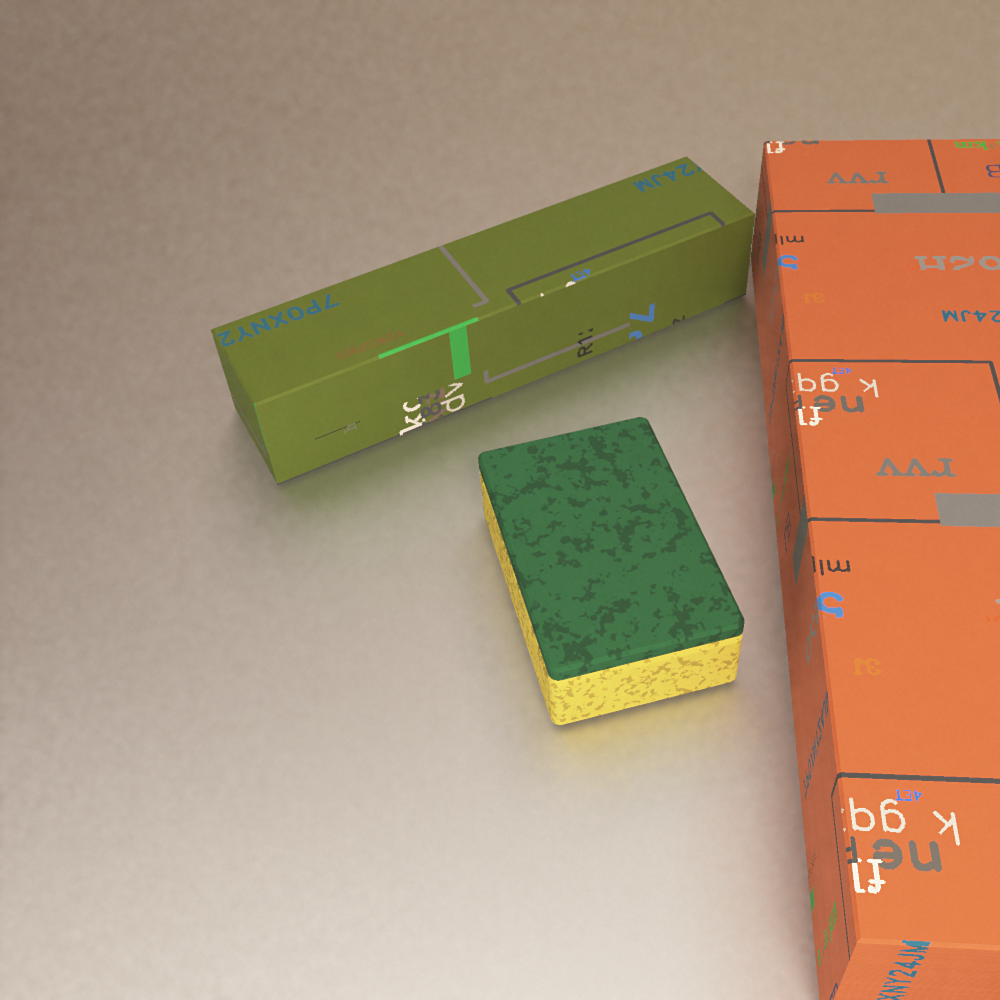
Measured from the camera, the sponge at 608,570 is 35.3 cm away.
Straight-line distance, point 710,507 to point 883,177: 13.8 cm.
Of point 883,177 and point 296,282, the more distant from the viewpoint is point 296,282.
In the real scene, the box at 482,315 and the sponge at 608,570 are separated by 11.3 cm, point to point.
The picture puts the box at 482,315 at a depth of 41.8 cm.
For point 710,507 versus point 813,132, closer to the camera is point 710,507.
The picture puts point 991,241 at a depth of 40.5 cm.
